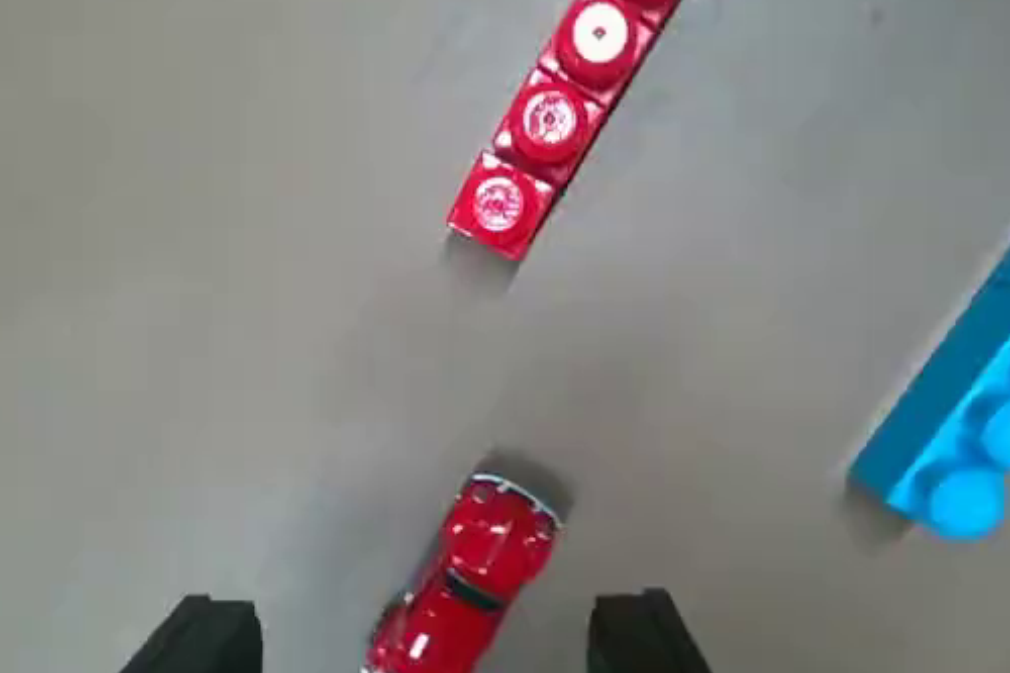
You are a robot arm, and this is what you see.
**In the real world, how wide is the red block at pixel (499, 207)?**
1.2 inches

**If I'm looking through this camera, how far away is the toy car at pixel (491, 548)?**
12.4 inches

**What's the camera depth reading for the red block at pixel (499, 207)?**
11.1 inches

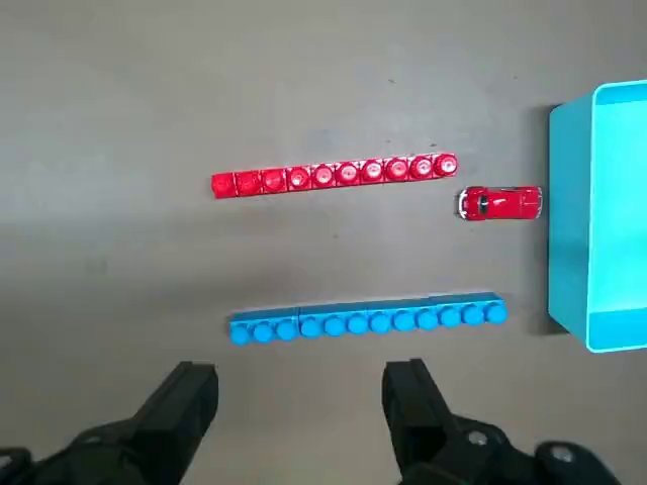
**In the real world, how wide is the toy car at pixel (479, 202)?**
1.6 inches

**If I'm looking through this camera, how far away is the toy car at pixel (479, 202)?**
20.4 inches

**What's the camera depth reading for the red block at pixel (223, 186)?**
19.4 inches

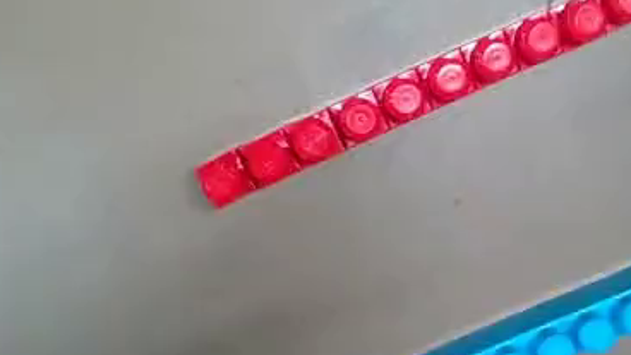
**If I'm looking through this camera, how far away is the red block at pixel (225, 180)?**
16.7 inches

